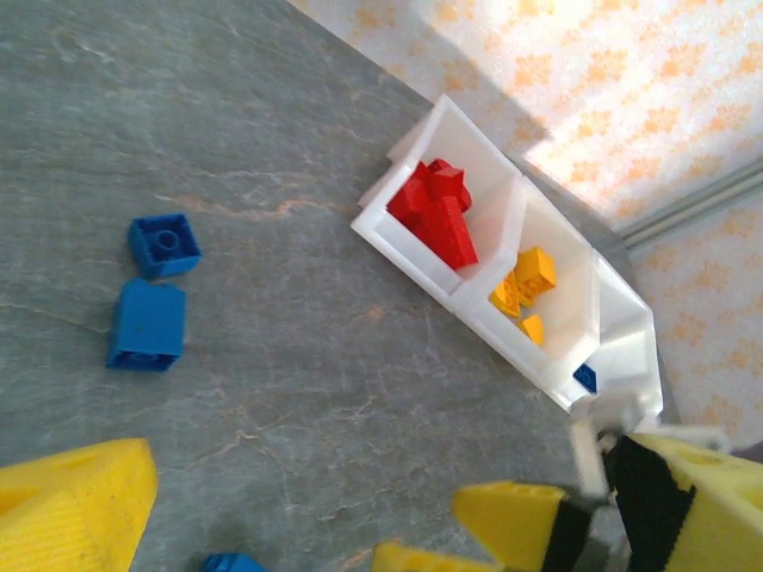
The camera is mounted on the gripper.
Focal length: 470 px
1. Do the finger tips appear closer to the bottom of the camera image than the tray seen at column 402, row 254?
Yes.
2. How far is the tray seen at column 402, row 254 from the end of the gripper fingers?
The gap is 30.6 centimetres.
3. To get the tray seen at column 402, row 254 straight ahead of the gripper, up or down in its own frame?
Move the gripper down.
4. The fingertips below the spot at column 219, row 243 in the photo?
Yes.
